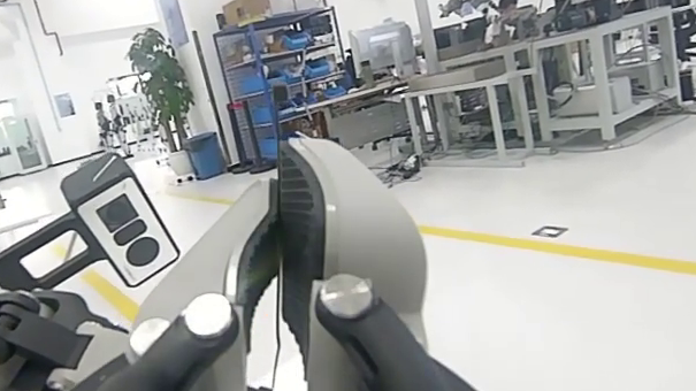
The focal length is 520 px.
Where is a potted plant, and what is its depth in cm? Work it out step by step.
Location: (157, 67)
Edge pixels: (137, 33), (187, 132)
Size in pixels = √((187 - 137)² + (132 - 33)²) = 111 px
Actual size ≈ 114.6 cm
Distance = focal length × actual size / size in pixels = 520 × 114.6 / 111 = 536.9 cm
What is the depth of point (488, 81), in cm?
370.3
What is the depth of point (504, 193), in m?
3.071
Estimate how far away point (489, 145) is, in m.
4.117
